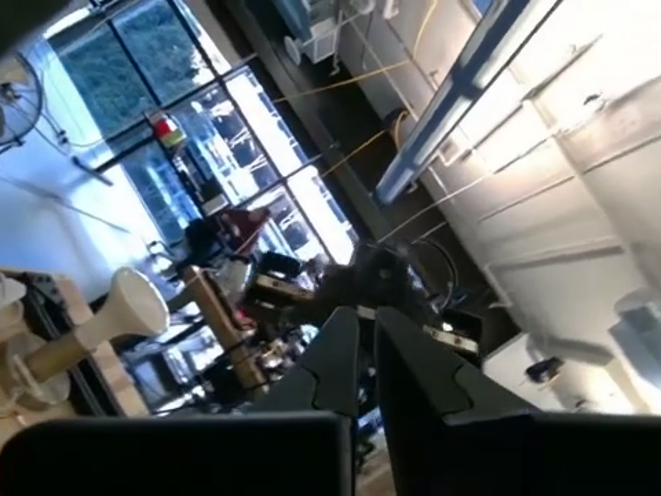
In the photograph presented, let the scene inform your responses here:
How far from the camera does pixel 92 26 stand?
13.508 ft

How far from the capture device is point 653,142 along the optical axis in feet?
7.664

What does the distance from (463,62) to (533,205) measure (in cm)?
183.2

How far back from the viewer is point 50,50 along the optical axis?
3.952m

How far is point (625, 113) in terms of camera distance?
7.818 ft

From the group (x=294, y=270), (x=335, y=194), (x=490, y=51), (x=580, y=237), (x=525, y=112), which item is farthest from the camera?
(x=335, y=194)

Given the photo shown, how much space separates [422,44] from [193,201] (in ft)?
7.760

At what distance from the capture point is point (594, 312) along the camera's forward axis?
11.518ft

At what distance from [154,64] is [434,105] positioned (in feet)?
9.770

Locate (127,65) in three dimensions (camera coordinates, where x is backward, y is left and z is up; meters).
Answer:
(-4.137, 1.903, 1.707)

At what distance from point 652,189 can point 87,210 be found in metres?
3.832

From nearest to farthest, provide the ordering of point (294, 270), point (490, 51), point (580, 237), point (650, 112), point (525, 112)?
point (294, 270) → point (490, 51) → point (650, 112) → point (525, 112) → point (580, 237)

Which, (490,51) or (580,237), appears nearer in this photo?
(490,51)

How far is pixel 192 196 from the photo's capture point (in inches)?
159.79

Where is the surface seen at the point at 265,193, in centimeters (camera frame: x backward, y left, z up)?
(-417.9, 61.5, 50.8)

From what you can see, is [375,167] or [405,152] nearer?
[405,152]

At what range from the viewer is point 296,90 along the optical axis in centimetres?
442.2

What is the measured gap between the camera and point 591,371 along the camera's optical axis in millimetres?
3720

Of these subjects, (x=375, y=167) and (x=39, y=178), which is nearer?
(x=39, y=178)

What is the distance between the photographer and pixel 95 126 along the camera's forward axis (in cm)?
402.4

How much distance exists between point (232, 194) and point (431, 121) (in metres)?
2.141

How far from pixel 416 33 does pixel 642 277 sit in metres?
2.381

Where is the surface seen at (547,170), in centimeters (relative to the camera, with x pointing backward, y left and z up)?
(-313.4, -151.7, 54.4)
